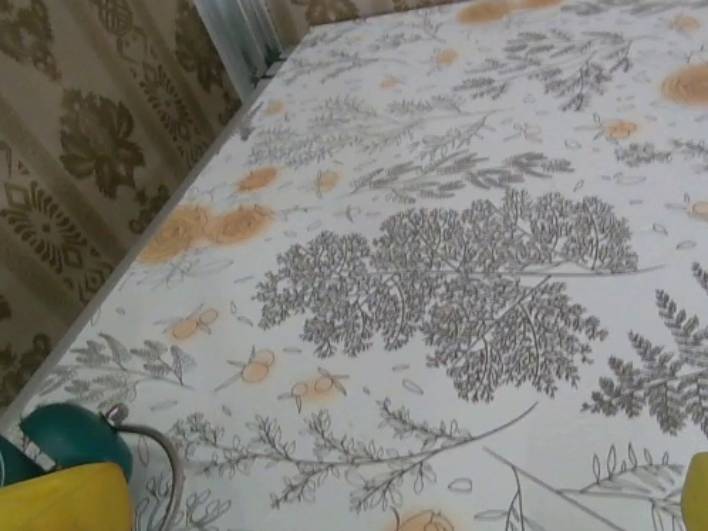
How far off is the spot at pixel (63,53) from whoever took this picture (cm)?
35.7 centimetres.
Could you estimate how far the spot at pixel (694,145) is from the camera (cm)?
23.1 centimetres.
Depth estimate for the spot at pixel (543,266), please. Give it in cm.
20.8 centimetres.
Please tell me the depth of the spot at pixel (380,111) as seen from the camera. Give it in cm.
33.4 centimetres.
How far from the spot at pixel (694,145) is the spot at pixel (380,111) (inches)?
6.8 inches.
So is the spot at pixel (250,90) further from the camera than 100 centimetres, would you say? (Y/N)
N.
